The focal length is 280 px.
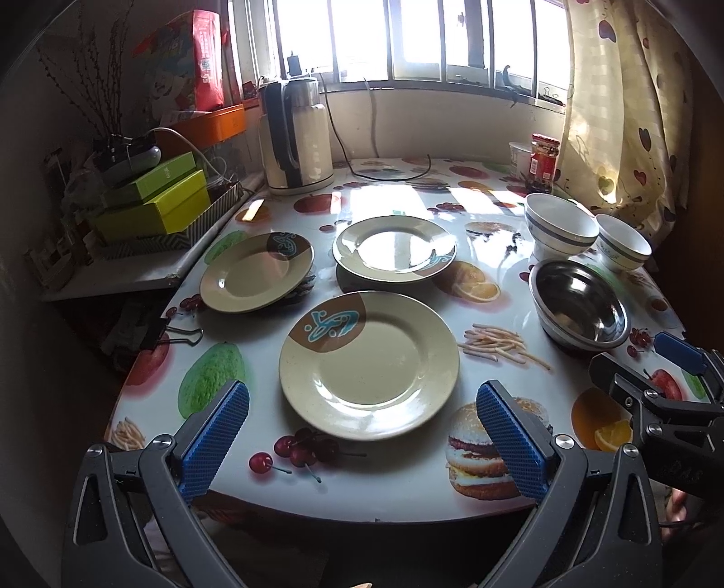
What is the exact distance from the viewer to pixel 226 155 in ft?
1.886

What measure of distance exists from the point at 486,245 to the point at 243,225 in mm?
389

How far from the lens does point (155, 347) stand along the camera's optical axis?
261 mm

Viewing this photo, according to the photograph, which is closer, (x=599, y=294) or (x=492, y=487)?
(x=492, y=487)

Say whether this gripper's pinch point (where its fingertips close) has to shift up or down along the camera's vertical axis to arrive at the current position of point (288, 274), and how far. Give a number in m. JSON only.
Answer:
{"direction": "up", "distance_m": 0.068}

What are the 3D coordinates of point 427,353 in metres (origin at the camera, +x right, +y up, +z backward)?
(0.057, -0.043, -0.228)

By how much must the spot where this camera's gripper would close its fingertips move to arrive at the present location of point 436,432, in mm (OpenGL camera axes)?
(57, -60, -53)

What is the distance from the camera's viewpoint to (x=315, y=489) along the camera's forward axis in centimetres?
16.0

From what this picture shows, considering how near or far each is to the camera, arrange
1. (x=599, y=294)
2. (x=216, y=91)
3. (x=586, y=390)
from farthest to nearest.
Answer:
(x=216, y=91)
(x=599, y=294)
(x=586, y=390)

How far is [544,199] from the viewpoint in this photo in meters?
0.311

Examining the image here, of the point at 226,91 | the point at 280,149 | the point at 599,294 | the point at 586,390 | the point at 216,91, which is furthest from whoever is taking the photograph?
the point at 226,91

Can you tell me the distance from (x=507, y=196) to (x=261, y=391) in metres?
0.543

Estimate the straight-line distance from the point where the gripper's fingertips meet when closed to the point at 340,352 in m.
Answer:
0.112

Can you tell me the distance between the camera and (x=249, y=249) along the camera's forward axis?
1.175 feet

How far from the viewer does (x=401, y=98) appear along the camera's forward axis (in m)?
0.574

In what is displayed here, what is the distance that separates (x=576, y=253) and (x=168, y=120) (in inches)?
32.14

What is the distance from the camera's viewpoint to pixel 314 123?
0.445 meters

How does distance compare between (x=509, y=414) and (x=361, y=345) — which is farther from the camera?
(x=361, y=345)

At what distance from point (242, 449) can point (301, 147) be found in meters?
0.495

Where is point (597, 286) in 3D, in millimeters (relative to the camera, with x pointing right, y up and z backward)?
(275, 19, -234)

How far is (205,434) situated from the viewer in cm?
7.1

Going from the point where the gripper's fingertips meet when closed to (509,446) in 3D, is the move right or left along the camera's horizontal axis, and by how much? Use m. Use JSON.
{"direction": "right", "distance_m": 0.051}

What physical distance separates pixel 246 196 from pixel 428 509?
0.684m

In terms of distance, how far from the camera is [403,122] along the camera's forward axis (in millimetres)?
621

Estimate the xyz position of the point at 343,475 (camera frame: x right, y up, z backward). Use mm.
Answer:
(-12, -120, -167)

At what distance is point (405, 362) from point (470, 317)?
0.285 ft

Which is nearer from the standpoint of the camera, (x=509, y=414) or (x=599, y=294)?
(x=509, y=414)
